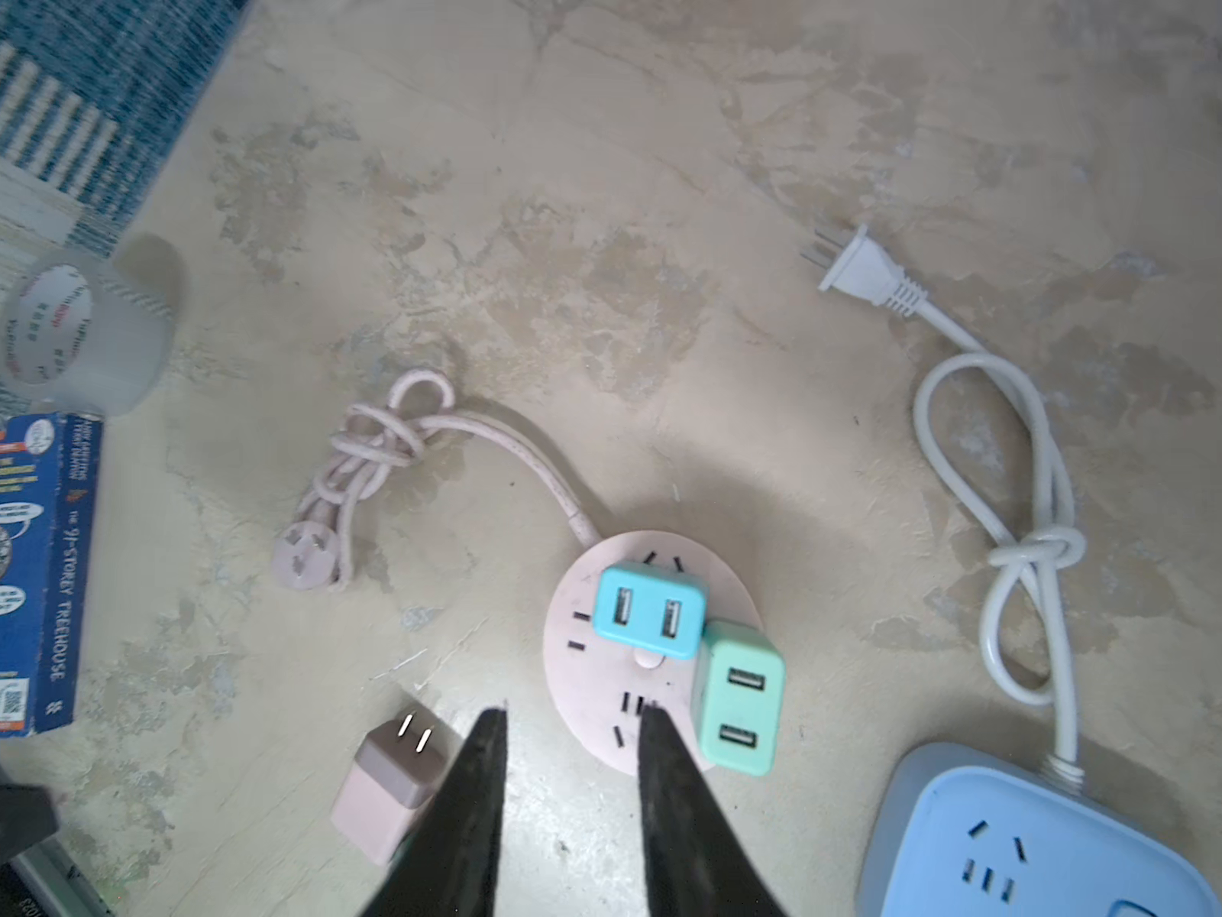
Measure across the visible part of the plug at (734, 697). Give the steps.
True size ~ 3.0 cm
Edges: (693, 691), (782, 704)
Size in the image = sqrt((782 - 693)**2 + (704 - 691)**2) = 90 px
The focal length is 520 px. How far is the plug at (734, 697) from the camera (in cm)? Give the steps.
Depth = focal length * true size / size in the image = 520 * 3.0 / 90 = 17.3 cm
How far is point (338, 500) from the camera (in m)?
0.280
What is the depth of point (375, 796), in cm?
25.4
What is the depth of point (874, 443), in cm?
24.7
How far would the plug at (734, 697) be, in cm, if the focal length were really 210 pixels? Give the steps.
Depth = focal length * true size / size in the image = 210 * 3.0 / 90 = 7.0 cm
